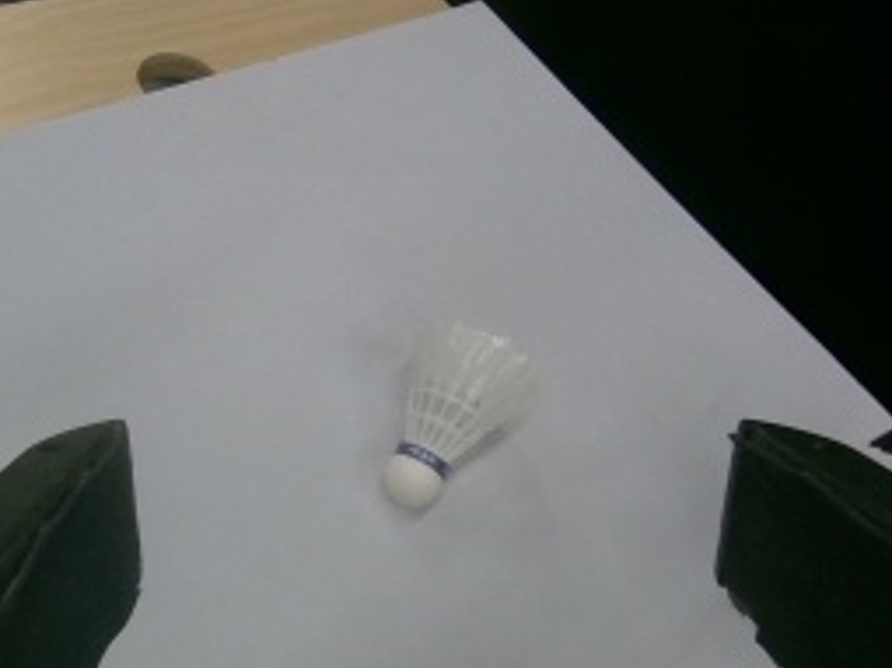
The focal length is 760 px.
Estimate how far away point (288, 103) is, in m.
0.43
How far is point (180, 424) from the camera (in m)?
0.32
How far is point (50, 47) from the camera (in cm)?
42.1
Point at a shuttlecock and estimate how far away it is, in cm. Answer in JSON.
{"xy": [452, 414], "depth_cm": 32.7}
